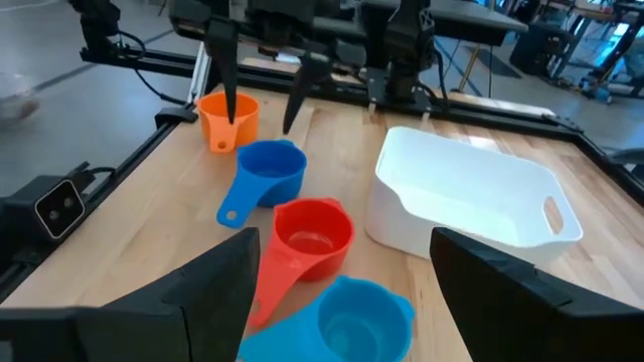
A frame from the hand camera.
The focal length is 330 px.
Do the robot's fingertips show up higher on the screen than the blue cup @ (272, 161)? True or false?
false
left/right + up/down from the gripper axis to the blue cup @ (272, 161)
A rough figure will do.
left: 0.07 m, down: 0.06 m
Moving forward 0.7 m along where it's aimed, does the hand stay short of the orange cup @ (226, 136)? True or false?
false
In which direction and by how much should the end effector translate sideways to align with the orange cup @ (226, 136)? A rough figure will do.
left: 0.14 m
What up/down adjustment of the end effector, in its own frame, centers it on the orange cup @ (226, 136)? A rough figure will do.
down: 0.04 m
